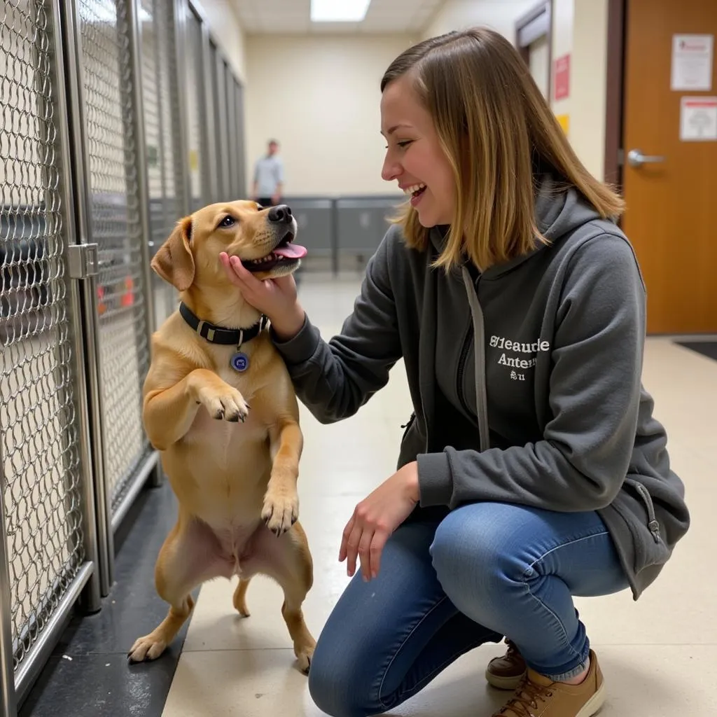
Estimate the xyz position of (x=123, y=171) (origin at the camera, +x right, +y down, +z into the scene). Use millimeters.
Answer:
(-805, -642, 2764)

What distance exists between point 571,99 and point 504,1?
90.8 inches

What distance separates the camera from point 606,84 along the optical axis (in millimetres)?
5180

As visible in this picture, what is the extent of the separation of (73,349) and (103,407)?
0.21 metres

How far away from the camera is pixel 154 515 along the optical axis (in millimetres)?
2512

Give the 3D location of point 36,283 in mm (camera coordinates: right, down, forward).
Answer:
(-653, -151, 1633)

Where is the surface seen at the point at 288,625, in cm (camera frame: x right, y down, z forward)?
(-15, 55, 166)

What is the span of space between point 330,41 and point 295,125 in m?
1.39

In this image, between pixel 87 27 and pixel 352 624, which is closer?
pixel 352 624

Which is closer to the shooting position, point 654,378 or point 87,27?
point 87,27

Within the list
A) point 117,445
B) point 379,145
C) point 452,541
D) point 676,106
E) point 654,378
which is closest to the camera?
point 452,541

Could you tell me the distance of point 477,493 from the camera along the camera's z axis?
4.20ft

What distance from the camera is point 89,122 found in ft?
6.98

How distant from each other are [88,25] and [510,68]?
1.37m

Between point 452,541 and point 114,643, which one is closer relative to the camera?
point 452,541

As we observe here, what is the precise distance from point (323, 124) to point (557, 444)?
476 inches

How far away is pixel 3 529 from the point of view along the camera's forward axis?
1.29 metres

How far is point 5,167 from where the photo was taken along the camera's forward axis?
4.77 feet

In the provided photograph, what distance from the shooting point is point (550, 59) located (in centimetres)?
577

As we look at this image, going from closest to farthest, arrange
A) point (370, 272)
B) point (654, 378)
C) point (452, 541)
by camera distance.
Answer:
point (452, 541), point (370, 272), point (654, 378)

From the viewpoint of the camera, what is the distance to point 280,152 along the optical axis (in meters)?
12.7

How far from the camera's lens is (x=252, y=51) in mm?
12406

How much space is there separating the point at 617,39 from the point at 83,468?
4.56 meters
